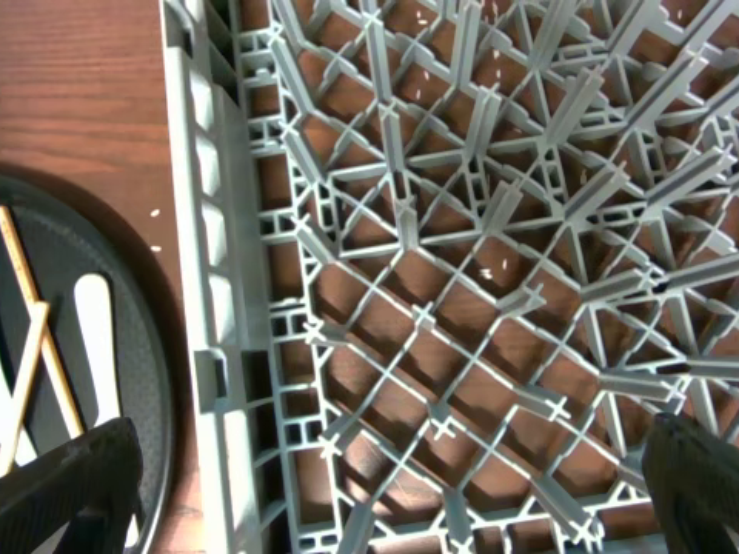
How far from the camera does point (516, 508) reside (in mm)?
292

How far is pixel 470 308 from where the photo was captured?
1.040ft

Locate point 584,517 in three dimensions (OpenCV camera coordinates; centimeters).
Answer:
(11.7, 13.1, 26.6)

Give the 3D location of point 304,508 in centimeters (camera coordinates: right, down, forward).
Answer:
(-4.0, 14.3, 30.9)

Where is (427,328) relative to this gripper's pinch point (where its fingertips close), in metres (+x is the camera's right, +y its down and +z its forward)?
(0.033, -0.002, 0.220)

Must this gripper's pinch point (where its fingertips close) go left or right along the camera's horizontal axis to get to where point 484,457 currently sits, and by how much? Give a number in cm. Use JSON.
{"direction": "right", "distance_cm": 6.5}

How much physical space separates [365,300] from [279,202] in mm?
91

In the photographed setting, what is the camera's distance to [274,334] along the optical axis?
12.76 inches

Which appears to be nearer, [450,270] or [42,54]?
[450,270]

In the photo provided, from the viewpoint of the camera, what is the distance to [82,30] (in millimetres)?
388

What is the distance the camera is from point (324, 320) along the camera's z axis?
31.8 cm

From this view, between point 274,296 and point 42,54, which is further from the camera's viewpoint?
point 42,54

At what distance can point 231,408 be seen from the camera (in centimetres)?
24.6

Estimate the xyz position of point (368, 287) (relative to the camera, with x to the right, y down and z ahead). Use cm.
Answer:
(0.0, 0.6, 32.5)

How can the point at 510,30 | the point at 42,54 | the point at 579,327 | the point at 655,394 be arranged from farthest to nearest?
the point at 42,54
the point at 510,30
the point at 579,327
the point at 655,394

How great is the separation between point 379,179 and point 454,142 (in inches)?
2.21

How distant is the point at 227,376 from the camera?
0.818 ft

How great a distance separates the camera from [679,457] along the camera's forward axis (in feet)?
0.258

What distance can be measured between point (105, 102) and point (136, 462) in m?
0.360

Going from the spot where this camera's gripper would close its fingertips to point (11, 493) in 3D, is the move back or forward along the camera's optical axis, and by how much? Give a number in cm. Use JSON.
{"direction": "back", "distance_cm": 2.6}

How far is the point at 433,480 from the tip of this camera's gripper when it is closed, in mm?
225

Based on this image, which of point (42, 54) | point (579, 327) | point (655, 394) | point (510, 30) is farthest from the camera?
point (42, 54)

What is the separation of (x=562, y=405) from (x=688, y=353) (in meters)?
0.083

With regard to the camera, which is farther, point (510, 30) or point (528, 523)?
point (510, 30)

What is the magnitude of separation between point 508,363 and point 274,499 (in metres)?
0.164

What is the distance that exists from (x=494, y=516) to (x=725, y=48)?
0.346m

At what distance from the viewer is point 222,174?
293 millimetres
